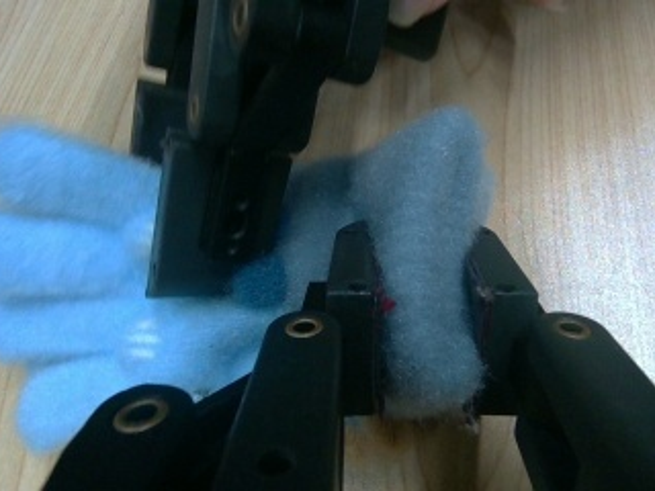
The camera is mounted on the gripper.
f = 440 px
Prompt: What's the straight distance from the point at (183, 309) over to the fuzzy glove @ (418, 205)? Reply in plain English.
Response: approx 5.2 cm

Prompt: Camera distance of the point at (217, 369)? Reply in plain English.
Response: About 9.1 cm.

Prompt: Next, the distance between the point at (477, 224) and the point at (217, 369). Reply in plain English.
Response: roughly 6.0 cm

Prompt: What's the distance to the fuzzy glove @ (418, 205) from the camera position? Reply in plain English.
Response: That's 8.4 cm.

